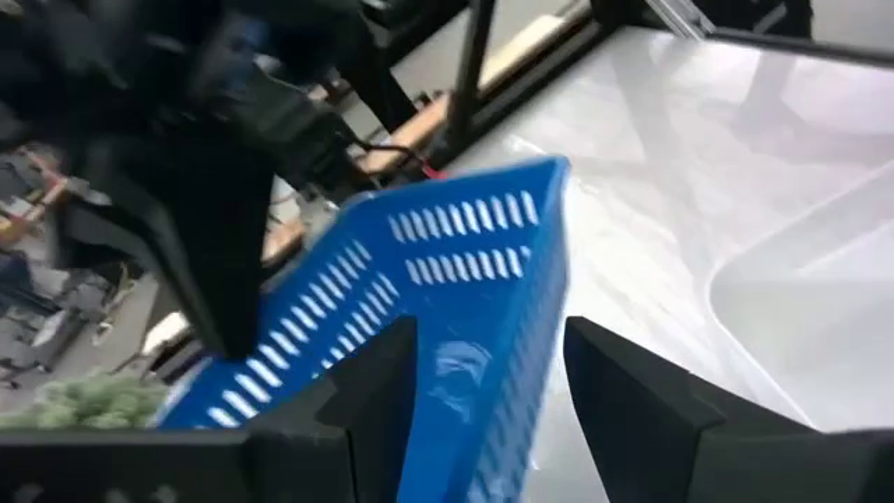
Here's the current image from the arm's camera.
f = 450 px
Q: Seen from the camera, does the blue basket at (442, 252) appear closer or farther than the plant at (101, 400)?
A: closer
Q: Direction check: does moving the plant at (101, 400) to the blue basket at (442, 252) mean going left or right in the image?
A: right
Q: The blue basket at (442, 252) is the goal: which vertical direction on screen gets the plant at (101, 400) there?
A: up
